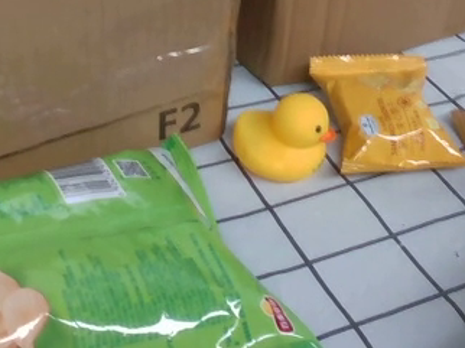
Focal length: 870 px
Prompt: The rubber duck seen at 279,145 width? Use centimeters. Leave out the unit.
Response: 5.0

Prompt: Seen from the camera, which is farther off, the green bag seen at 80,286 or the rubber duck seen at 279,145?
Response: rubber duck

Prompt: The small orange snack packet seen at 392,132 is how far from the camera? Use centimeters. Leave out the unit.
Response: 46.9

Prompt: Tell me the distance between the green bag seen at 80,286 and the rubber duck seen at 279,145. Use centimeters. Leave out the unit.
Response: 16.2

